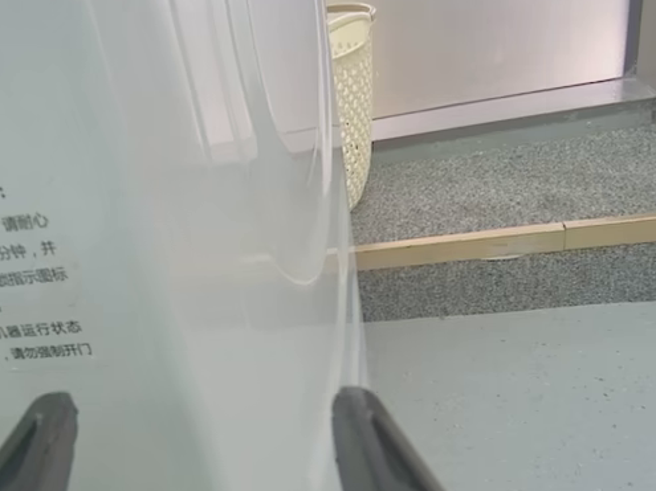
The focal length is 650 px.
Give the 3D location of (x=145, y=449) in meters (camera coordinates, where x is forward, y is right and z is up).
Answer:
(0.165, -0.049, -0.054)

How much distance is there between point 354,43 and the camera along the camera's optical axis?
2.721 ft

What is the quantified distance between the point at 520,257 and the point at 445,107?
1.137 feet

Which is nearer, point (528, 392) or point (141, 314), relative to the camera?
point (141, 314)

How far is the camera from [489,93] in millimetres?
1137

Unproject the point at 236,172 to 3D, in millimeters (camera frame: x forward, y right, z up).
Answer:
(210, -30, 23)

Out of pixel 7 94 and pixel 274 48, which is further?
pixel 274 48

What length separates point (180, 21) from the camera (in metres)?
0.160

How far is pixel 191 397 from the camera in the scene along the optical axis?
158mm

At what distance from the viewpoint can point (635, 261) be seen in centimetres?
88.7

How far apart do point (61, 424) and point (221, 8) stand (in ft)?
0.501

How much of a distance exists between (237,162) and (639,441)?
2.097ft

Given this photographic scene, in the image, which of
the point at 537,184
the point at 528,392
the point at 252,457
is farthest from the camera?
the point at 537,184

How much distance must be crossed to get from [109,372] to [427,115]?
1023mm

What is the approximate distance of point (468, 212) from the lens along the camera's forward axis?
0.926 m

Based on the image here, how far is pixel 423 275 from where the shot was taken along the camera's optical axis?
2.954ft

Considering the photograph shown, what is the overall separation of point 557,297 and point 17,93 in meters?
0.873

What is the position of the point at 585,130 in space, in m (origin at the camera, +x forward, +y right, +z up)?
(1.069, 0.370, 0.167)

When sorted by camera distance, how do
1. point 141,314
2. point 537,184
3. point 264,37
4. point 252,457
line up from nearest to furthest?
point 141,314, point 252,457, point 264,37, point 537,184

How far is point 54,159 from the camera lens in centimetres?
12.9

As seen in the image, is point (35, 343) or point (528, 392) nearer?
point (35, 343)

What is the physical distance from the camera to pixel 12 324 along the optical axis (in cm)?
14.8

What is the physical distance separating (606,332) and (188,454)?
792mm
